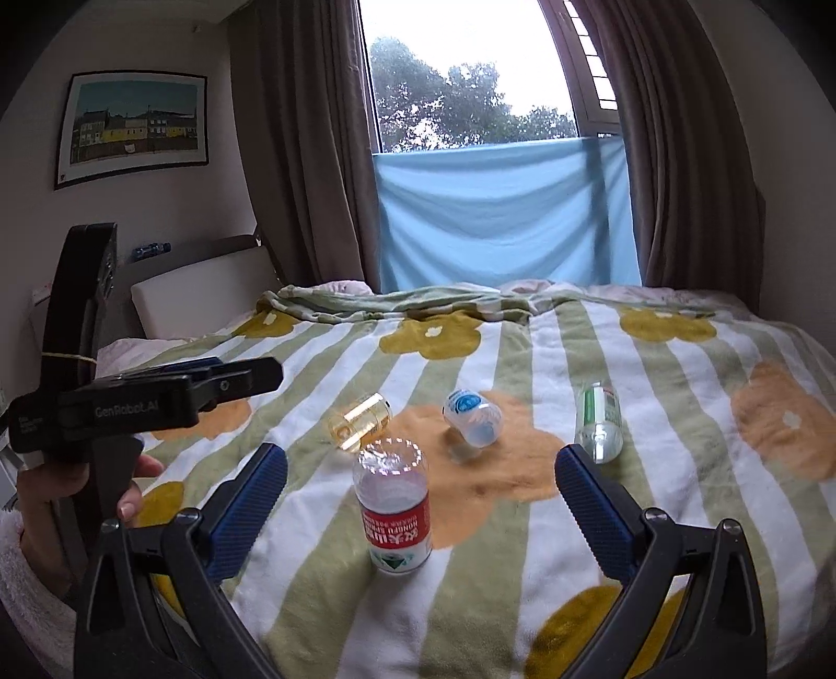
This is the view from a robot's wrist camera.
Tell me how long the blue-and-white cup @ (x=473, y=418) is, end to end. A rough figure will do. 88 mm
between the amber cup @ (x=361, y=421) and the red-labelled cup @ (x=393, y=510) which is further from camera the amber cup
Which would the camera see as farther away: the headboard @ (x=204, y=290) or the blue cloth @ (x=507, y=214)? the blue cloth
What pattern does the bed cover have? Green and white stripes with large flowers.
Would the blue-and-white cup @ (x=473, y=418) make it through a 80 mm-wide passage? yes
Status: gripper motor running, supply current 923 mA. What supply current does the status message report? The reported supply current is 923 mA.
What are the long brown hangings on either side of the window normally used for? They are curtains, used to block light and give privacy.
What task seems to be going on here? Someone seems to be using hand-held grippers to pick up or arrange the plastic containers on the bed.
